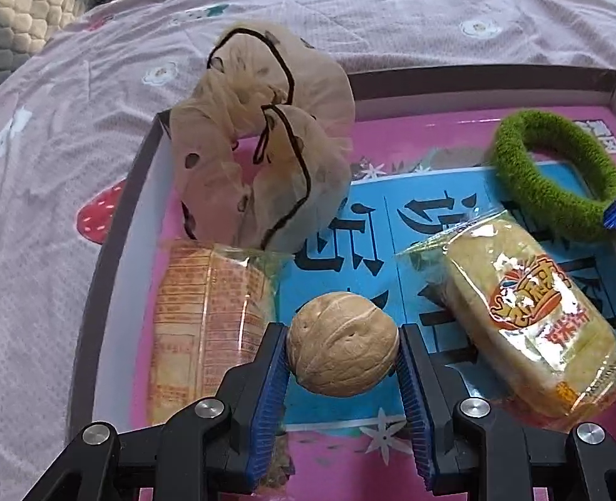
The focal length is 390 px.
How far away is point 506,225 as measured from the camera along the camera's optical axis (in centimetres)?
12.7

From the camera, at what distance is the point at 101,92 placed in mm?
308

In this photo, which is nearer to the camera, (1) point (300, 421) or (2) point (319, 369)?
(2) point (319, 369)

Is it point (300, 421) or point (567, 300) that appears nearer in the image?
point (567, 300)

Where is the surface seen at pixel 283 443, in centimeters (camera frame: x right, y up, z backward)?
(-1.0, -7.0, -12.7)

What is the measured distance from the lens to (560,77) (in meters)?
0.183

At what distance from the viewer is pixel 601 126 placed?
0.179 meters

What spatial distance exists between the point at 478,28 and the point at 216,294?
0.285 meters

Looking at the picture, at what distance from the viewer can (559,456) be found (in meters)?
0.061

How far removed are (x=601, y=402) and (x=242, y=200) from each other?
0.156m

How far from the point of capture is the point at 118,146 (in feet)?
0.820

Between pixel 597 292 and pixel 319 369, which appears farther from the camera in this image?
pixel 597 292

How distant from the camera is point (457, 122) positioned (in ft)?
0.655

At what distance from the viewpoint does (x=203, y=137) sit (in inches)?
6.34

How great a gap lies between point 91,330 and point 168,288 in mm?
44

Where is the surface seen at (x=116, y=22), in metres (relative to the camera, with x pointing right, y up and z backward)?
(-0.290, 0.324, -0.443)

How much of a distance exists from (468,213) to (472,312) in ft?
0.213

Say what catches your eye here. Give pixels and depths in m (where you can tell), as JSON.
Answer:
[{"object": "orange packet", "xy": [206, 325], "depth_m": 0.127}, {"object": "walnut", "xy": [342, 352], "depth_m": 0.101}, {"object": "yellow cake packet", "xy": [534, 313], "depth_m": 0.109}, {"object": "pink tray", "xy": [484, 119], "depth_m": 0.197}, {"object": "beige scrunchie", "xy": [265, 144], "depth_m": 0.158}, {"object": "green hair ring", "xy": [553, 175]}]
